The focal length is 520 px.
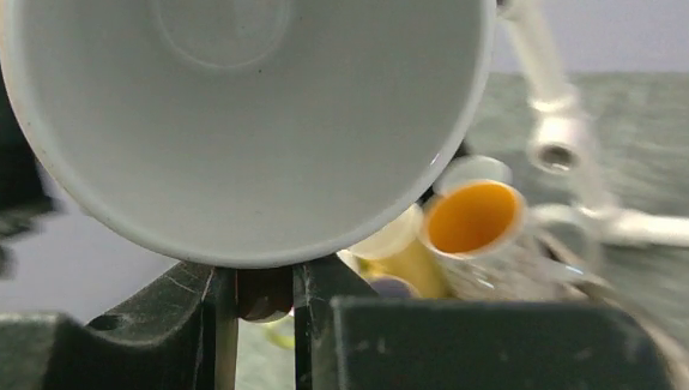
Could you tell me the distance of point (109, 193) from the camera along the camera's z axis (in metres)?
0.089

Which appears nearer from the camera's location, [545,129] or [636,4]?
[545,129]

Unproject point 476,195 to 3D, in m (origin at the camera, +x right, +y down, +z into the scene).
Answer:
(0.117, -0.001, 0.482)

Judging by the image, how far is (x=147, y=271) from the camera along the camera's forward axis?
862mm

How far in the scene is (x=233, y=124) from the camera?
12.2 cm

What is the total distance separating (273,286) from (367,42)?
60 millimetres

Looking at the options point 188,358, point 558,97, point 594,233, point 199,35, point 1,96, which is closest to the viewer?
point 188,358

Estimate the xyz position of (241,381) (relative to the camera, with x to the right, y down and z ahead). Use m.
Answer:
(-0.122, 0.217, 0.613)

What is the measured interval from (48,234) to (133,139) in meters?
0.767

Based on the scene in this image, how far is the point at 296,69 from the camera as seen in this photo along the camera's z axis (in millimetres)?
130

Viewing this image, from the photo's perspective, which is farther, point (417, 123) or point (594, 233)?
point (594, 233)

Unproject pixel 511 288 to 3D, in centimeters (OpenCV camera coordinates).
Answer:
(13.5, 7.6, 44.7)

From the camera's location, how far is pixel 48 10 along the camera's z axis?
0.263 ft

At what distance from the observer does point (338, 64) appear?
123mm

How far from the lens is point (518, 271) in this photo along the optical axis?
0.438 m

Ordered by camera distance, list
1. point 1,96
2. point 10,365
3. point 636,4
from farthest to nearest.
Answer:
point 636,4
point 1,96
point 10,365

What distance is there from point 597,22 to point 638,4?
0.053m

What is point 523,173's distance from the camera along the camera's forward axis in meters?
0.638

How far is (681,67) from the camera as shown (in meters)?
0.634

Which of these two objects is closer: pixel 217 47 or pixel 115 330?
pixel 115 330

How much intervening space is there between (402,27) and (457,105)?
23mm

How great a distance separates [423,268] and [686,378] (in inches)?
8.21

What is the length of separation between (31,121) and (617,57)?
73.2cm
